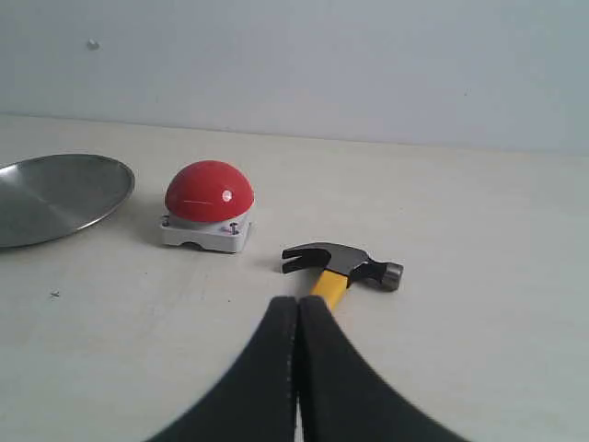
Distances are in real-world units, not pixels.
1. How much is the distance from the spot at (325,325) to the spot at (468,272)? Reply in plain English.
Around 0.377 meters, point to point.
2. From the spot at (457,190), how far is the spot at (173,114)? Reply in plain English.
It comes to 0.446 meters.
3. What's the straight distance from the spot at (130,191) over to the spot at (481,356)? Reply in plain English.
~0.404 meters
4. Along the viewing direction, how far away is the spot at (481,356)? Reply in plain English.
Around 0.353 meters.
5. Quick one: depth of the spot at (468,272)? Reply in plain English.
Close to 0.437 meters.
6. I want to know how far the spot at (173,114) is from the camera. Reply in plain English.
Roughly 0.728 meters.
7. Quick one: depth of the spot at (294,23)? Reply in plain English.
Somewhere near 0.616 meters.
